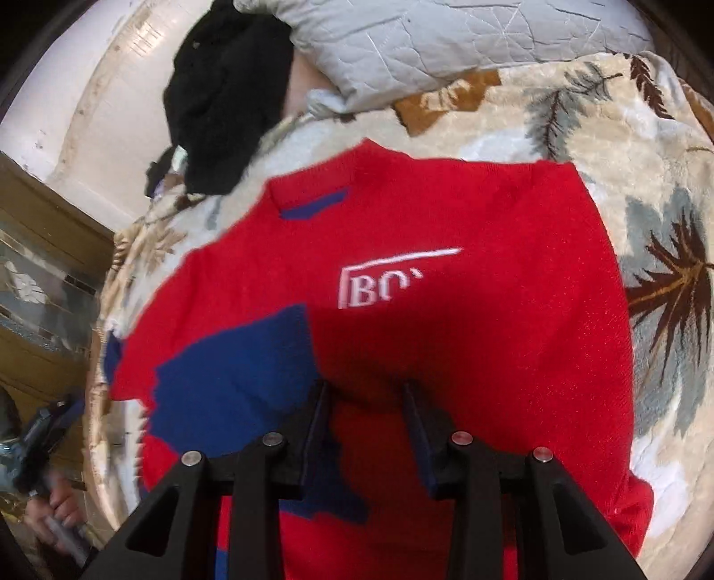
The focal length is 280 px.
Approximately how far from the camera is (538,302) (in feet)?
0.34

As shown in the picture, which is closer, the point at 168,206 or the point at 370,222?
the point at 370,222

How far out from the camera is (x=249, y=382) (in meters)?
0.14

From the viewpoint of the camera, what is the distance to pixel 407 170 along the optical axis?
17.1cm

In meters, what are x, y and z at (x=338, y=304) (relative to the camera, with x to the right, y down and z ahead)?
(-0.014, -0.006, 0.164)

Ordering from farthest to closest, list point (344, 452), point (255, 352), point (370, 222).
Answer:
point (370, 222) → point (255, 352) → point (344, 452)

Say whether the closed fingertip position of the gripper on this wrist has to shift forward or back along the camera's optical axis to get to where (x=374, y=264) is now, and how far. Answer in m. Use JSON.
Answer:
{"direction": "forward", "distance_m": 0.033}

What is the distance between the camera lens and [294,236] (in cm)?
20.7

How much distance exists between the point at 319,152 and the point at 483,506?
31.2 cm

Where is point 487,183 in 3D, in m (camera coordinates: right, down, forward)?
(0.077, -0.081, 0.143)

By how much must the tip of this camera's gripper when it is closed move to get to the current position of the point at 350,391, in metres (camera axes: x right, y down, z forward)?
(-0.006, -0.004, -0.014)

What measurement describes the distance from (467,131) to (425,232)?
0.373ft

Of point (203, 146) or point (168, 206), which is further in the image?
point (168, 206)

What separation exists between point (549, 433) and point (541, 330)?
43mm

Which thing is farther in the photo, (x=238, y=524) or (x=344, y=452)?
(x=344, y=452)

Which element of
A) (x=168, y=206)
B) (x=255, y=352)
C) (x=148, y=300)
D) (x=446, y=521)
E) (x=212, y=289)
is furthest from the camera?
(x=168, y=206)

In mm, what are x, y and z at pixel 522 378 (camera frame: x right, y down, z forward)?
(66, 26, 96)

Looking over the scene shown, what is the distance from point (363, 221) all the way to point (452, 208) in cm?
6.0

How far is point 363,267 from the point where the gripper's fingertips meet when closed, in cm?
7.5

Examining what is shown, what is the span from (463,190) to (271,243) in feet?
0.51

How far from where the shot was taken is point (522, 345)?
3.95 inches

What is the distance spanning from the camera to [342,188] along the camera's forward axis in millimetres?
203

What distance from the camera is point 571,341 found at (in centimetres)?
9.0

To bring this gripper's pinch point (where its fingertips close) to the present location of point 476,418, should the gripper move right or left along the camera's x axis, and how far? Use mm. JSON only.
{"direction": "right", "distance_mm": 45}

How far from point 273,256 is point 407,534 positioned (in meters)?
0.20

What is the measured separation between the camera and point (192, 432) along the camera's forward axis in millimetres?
164

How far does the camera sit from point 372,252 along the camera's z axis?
166 mm
